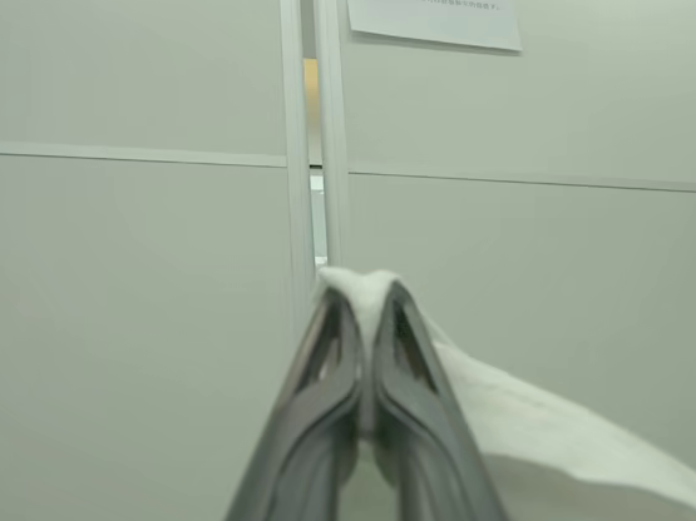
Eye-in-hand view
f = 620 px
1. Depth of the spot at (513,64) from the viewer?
1.057 m.
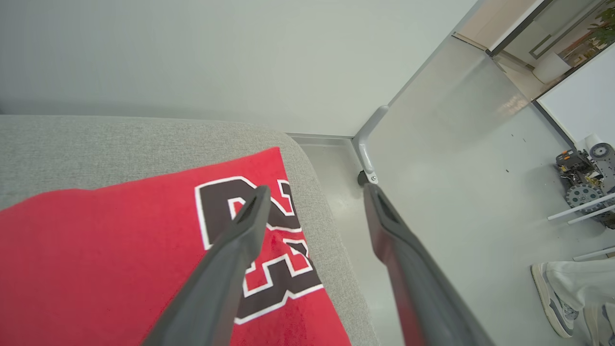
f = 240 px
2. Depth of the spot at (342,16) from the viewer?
0.485 m.
